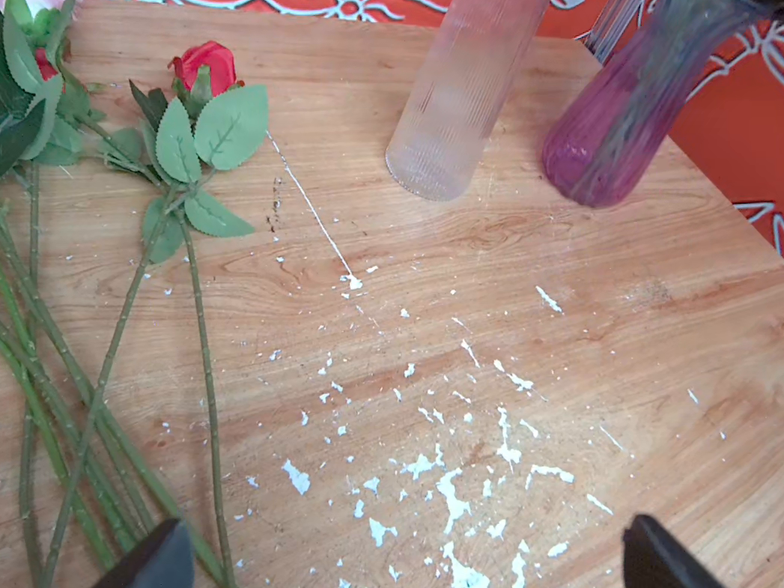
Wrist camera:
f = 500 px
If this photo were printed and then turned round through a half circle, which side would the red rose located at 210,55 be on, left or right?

right

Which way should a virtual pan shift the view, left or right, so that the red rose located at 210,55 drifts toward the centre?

left

